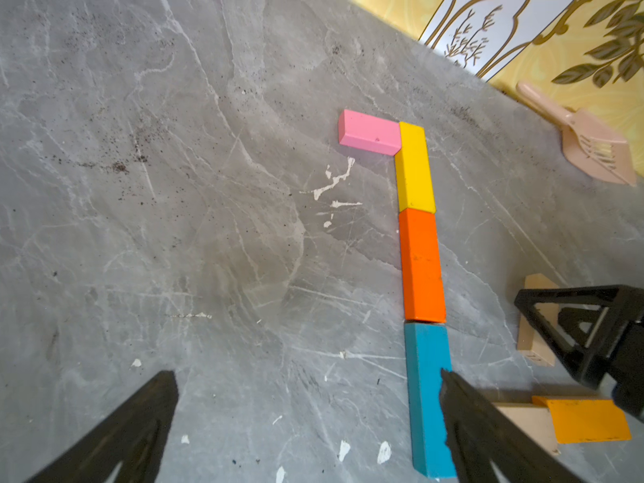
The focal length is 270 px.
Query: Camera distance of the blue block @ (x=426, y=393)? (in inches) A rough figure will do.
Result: Close to 8 in.
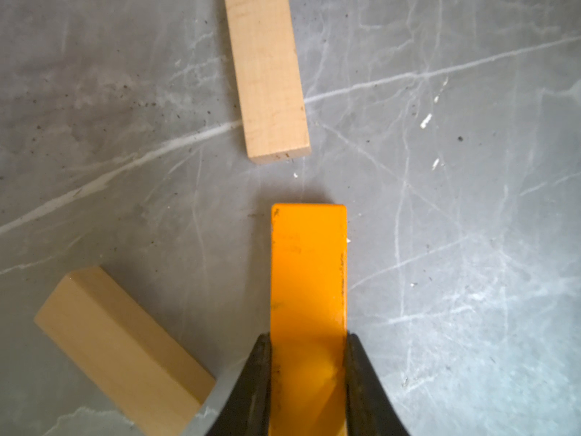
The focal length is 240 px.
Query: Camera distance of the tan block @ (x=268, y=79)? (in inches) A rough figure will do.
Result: Close to 4 in.
